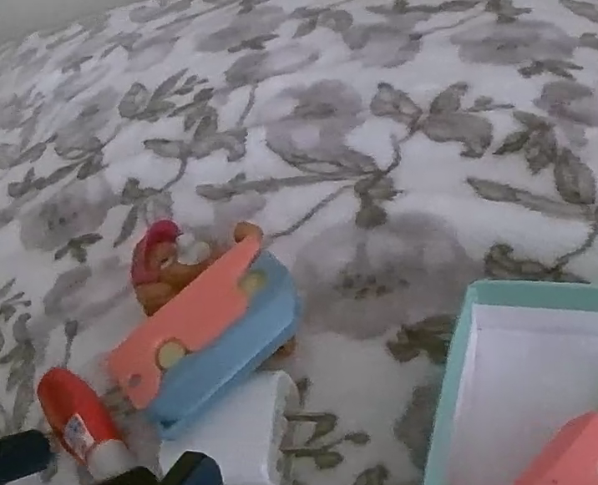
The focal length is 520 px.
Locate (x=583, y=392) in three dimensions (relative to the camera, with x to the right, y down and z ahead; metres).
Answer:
(0.097, 0.051, 0.152)

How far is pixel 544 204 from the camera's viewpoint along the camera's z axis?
197 mm

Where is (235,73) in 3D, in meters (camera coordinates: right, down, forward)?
(-0.049, -0.117, 0.345)

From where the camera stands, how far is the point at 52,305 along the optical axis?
266 mm

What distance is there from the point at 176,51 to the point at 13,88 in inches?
10.03

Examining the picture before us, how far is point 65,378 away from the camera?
207mm

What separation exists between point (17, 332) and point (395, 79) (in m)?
0.261

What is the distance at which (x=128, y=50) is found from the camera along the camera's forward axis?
0.440m

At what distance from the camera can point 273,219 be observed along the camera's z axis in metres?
0.237

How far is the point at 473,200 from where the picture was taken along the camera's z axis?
20.4 centimetres

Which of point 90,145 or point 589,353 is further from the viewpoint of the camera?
point 90,145

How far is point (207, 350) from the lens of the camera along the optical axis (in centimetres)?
16.2

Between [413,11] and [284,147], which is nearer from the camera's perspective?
[284,147]

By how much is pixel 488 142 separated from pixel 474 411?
0.134 m

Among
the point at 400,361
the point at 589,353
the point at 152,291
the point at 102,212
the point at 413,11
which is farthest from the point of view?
the point at 413,11

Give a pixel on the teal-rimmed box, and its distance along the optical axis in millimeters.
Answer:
[434, 468], 131 millimeters

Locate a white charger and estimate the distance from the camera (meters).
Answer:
[263, 426], 0.160 meters

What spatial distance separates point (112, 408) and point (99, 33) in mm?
438

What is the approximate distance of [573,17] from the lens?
289 millimetres
